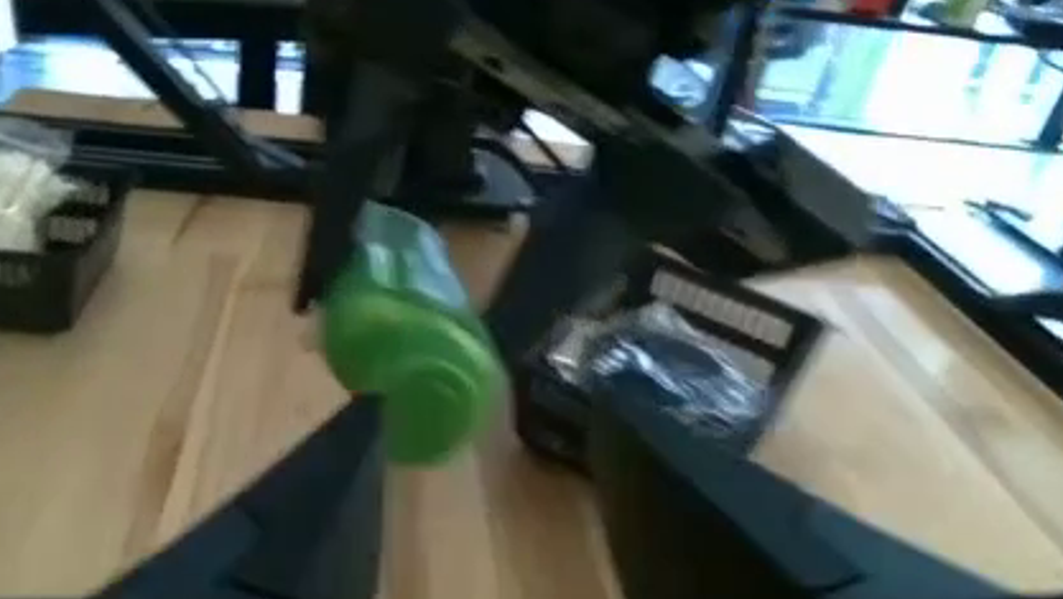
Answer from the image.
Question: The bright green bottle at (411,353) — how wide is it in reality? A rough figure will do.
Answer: A grasp on the bright green bottle at (411,353) requires a jaw opening of about 31 mm.

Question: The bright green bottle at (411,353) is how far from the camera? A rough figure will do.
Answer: The bright green bottle at (411,353) appears at a camera distance of 146 mm.

